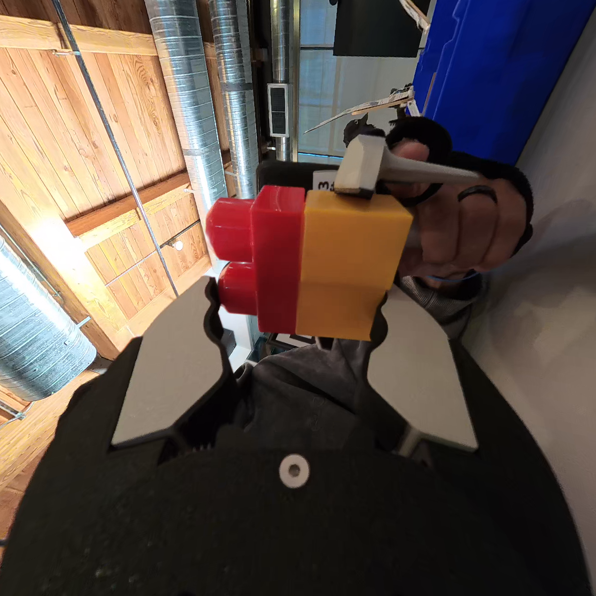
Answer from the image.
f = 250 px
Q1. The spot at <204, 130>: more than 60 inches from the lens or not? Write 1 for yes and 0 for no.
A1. 1

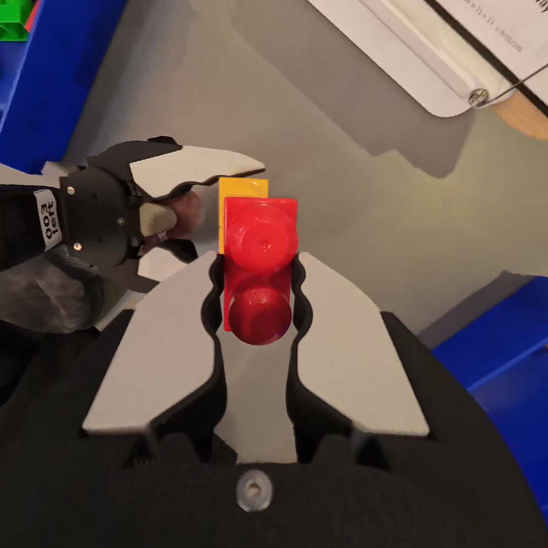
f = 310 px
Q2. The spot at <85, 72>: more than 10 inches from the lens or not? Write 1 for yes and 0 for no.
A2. 1

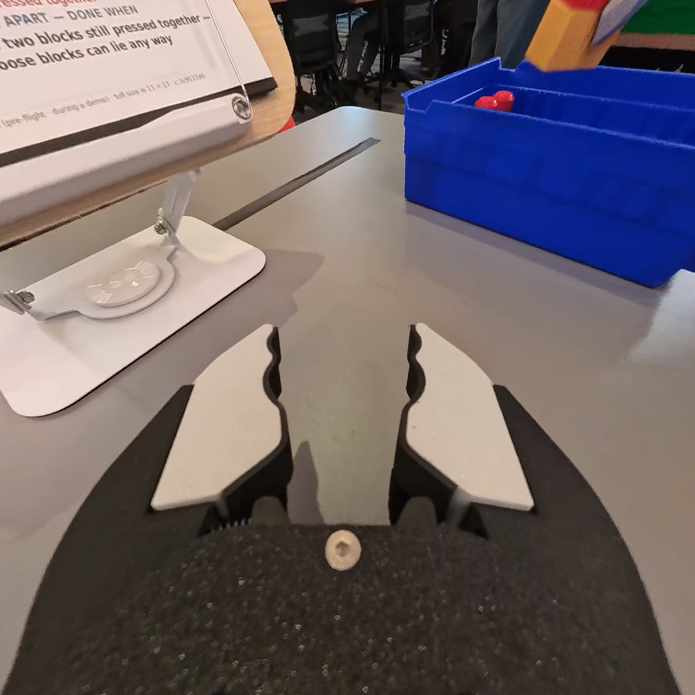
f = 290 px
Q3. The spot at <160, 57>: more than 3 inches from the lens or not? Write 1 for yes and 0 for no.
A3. 1

